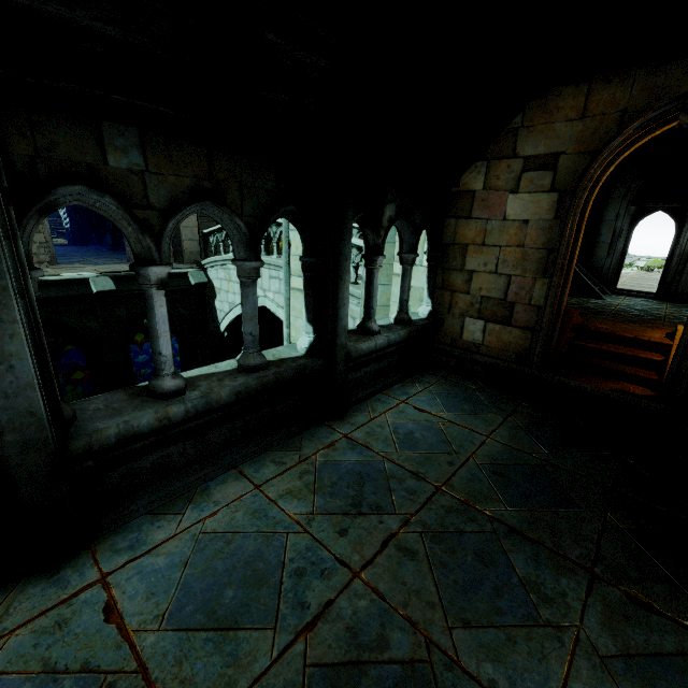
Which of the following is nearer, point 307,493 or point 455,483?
point 307,493

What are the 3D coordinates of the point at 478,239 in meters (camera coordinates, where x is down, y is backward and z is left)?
(-1.91, -6.26, -2.46)

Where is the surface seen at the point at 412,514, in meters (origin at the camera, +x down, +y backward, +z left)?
(1.65, -3.33, -0.66)

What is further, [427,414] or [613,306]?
[613,306]

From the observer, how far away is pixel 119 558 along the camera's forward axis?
2.77m

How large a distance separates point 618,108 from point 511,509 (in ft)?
17.8

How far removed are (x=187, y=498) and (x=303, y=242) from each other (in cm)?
309

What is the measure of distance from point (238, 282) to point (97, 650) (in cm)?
1145

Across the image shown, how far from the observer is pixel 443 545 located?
3012 millimetres

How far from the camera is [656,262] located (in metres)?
23.3

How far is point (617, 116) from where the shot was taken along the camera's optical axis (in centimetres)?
469

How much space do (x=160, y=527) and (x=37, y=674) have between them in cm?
109

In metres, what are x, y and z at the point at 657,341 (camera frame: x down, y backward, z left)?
(-0.04, -5.71, -5.20)

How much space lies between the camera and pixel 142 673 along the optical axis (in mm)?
2076

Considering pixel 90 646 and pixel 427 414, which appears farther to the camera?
pixel 427 414

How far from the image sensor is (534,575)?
2.78m

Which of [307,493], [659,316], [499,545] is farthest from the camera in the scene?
[659,316]

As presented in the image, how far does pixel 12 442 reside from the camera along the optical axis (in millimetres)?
2334

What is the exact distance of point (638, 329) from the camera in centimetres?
663

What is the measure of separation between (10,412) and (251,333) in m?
2.07

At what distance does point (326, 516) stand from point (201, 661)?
4.50 feet

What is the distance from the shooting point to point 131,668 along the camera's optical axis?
2.10m

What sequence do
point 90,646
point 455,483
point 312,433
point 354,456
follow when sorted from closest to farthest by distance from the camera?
point 90,646, point 455,483, point 354,456, point 312,433
